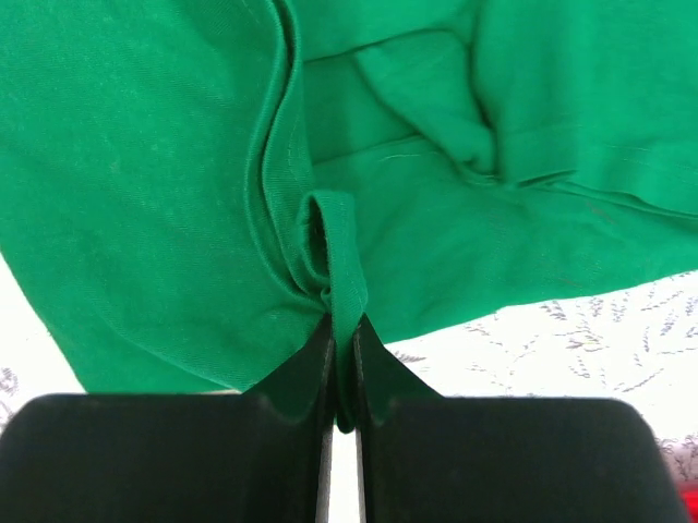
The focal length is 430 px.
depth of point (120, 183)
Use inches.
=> Its depth is about 7.0 inches.
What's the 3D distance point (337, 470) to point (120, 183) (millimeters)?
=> Around 187 millimeters.
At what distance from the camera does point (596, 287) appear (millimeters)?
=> It's about 211 millimeters away.
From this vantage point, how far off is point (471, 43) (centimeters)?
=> Looks like 18.1 centimeters.
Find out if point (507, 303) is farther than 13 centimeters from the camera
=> Yes
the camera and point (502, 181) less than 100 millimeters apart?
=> No
